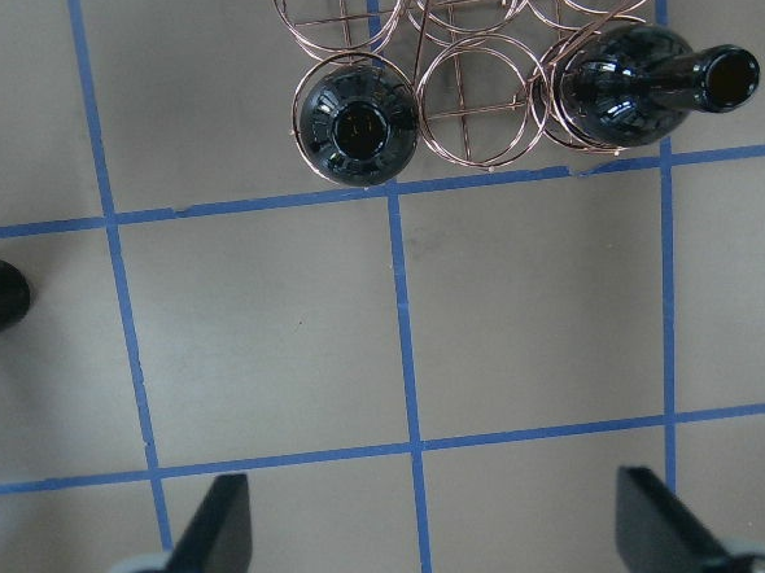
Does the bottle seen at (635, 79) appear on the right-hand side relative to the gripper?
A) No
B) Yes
B
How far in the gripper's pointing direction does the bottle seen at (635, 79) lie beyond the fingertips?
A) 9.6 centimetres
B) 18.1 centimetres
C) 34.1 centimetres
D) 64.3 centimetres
B
